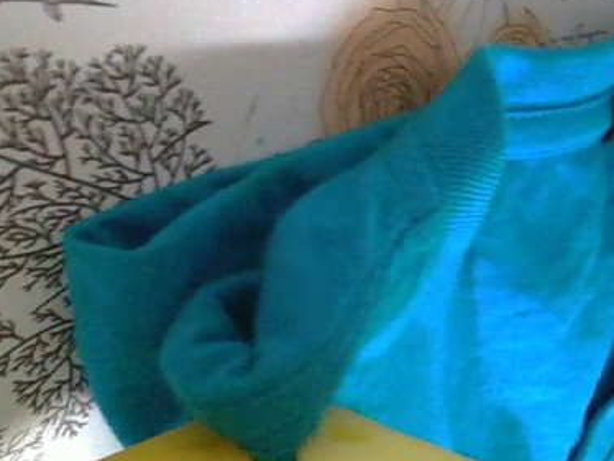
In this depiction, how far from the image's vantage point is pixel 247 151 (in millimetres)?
109

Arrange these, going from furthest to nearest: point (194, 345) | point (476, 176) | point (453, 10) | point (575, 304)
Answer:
point (575, 304) → point (453, 10) → point (476, 176) → point (194, 345)

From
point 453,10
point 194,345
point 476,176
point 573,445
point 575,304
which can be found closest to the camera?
point 194,345

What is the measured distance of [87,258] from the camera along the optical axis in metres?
0.09

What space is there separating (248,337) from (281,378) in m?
0.01

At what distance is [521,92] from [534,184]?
2.5cm

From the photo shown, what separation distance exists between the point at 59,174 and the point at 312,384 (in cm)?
4.6

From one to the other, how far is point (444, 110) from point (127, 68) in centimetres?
5.4

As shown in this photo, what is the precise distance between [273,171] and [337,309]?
3.1cm

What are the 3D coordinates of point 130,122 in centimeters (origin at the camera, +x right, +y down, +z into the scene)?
(-2.6, -1.6, 9.4)

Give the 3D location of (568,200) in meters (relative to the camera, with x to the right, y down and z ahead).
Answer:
(0.063, -0.007, 0.157)

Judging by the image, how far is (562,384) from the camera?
0.553ft

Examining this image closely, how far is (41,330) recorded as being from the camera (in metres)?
0.09

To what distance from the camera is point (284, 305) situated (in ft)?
0.28

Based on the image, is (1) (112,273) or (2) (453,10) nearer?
(1) (112,273)

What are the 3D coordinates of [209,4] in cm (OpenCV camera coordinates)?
(-1.5, -3.5, 9.7)

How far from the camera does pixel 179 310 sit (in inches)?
3.57

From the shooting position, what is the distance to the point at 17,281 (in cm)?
8.8

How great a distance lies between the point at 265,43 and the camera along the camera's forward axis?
0.348 feet

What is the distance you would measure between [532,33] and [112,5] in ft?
0.35

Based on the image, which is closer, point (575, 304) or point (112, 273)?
point (112, 273)

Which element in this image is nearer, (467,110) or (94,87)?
(94,87)

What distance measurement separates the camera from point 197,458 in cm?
7.5
